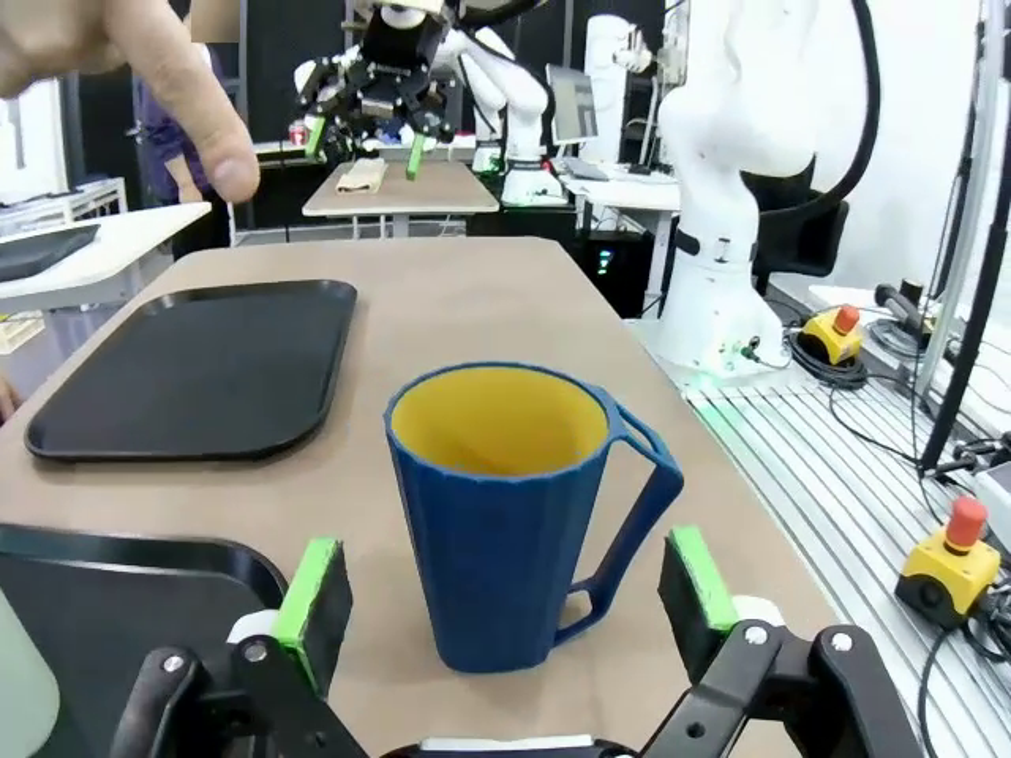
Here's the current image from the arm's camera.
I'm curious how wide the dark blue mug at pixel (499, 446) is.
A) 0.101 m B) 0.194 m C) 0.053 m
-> A
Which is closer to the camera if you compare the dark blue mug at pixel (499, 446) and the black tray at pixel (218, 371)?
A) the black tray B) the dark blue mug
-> B
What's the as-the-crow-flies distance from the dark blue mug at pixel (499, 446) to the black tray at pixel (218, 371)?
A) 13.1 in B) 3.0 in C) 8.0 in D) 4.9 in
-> A
